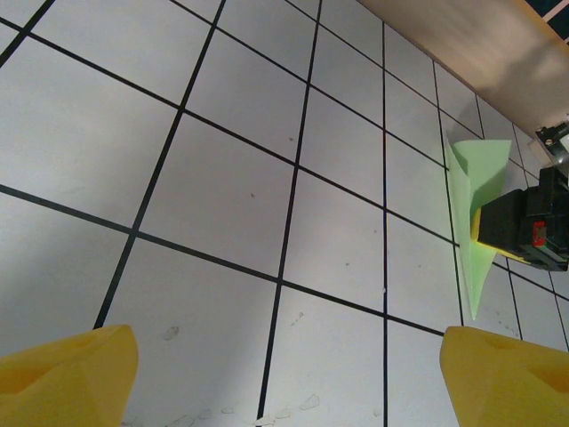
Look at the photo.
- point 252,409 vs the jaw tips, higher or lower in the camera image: lower
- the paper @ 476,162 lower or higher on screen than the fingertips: higher
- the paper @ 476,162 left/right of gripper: right
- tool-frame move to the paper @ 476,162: right by 22.3 cm, down by 5.3 cm, forward by 32.5 cm
